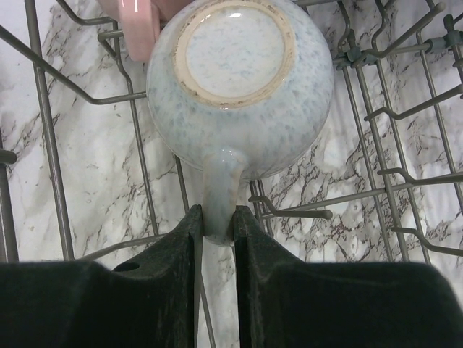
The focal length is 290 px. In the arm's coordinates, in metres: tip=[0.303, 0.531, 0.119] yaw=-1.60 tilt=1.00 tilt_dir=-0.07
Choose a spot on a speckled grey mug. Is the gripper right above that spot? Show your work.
Speckled grey mug: pixel (240, 72)
Where the gripper would land: (219, 210)
Gap right in the picture ≈ 0.007 m
Gap up in the picture ≈ 0.058 m
Picture right, in the arm's axes = (cos(yaw), sin(yaw)) = (cos(-1.60), sin(-1.60)) = (-0.029, -1.000)
Picture up, in the arm's axes = (-sin(yaw), cos(yaw)) = (1.000, -0.029)
Move = gap right × picture right + gap up × picture up = 0.007 × (-0.029, -1.000) + 0.058 × (1.000, -0.029) = (0.058, -0.009) m
Goal = tip + move = (0.303, 0.531) + (0.058, -0.009) = (0.361, 0.522) m
Length of the move = √(0.058² + (-0.009)²) = 0.059 m
Lined up (within 0.02 m)? 0.059 ≥ 0.02, so no
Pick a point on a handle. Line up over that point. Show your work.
Handle: pixel (224, 166)
Where the gripper would land: (219, 210)
Gap right in the picture ≈ 0.000 m
Gap up in the picture ≈ 0.019 m
Picture right, in the arm's axes = (cos(yaw), sin(yaw)) = (cos(-1.60), sin(-1.60)) = (-0.029, -1.000)
Picture up, in the arm's axes = (-sin(yaw), cos(yaw)) = (1.000, -0.029)
Move = gap right × picture right + gap up × picture up = 0.000 × (-0.029, -1.000) + 0.019 × (1.000, -0.029) = (0.019, -0.001) m
Goal = tip + move = (0.303, 0.531) + (0.019, -0.001) = (0.322, 0.530) m
Length of the move = √(0.019² + (-0.001)²) = 0.019 m
Lined up to begin with (within 0.02 m)? 0.019 < 0.02, so yes
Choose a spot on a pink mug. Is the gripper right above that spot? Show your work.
Pink mug: pixel (140, 17)
Where the gripper would land: (219, 210)
Gap right in the picture ≈ -0.043 m
Gap up in the picture ≈ 0.103 m
Picture right, in the arm's axes = (cos(yaw), sin(yaw)) = (cos(-1.60), sin(-1.60)) = (-0.029, -1.000)
Picture up, in the arm's axes = (-sin(yaw), cos(yaw)) = (1.000, -0.029)
Move = gap right × picture right + gap up × picture up = -0.043 × (-0.029, -1.000) + 0.103 × (1.000, -0.029) = (0.104, 0.040) m
Goal = tip + move = (0.303, 0.531) + (0.104, 0.040) = (0.407, 0.571) m
Length of the move = √(0.104² + 0.040²) = 0.111 m
Lined up (within 0.02 m)? 0.111 ≥ 0.02, so no
